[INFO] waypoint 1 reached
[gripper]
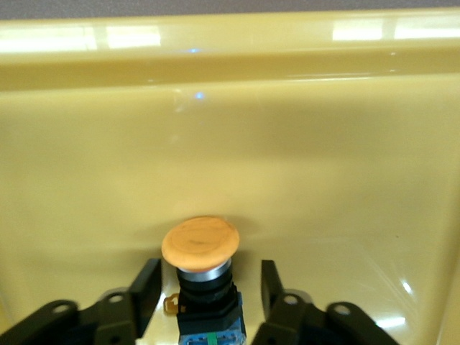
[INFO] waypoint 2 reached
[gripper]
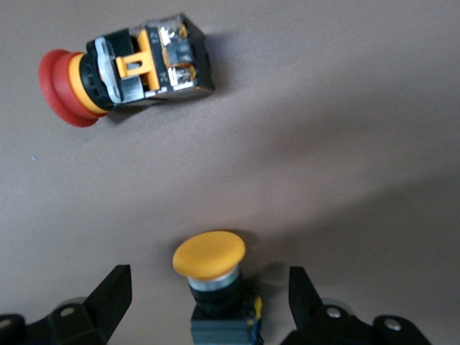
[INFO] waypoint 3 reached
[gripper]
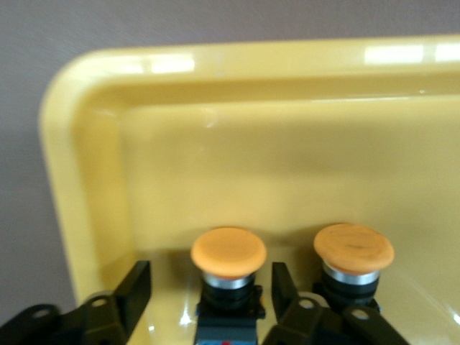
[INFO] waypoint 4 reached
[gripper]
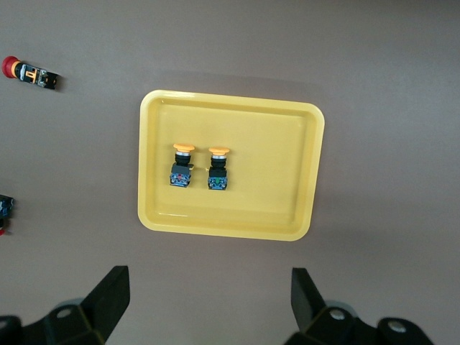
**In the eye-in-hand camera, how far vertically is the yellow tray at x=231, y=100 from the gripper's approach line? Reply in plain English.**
Around 152mm up, I think.

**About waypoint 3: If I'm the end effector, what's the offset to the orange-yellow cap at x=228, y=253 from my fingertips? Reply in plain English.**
About 9mm to the right, 21mm up and 17mm back.

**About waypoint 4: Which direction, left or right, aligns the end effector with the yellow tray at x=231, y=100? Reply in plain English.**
I'd say right.

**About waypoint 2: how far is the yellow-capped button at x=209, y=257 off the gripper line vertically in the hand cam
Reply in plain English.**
A correction of 20mm up.

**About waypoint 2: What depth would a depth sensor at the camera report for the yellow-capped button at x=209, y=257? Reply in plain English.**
139mm from the camera.

